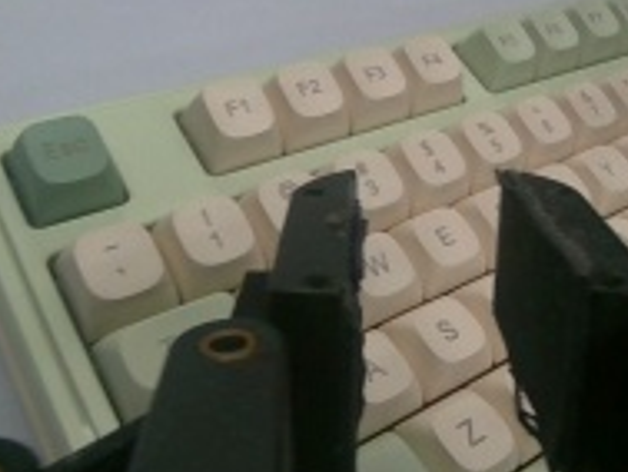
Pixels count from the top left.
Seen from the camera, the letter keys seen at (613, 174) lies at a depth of 7.1in.
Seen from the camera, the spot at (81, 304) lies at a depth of 5.1in.
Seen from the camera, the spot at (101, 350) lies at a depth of 5.0in.
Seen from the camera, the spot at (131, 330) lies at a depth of 5.0in.
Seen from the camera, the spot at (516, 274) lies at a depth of 3.8in.
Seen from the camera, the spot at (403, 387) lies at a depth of 5.2in.
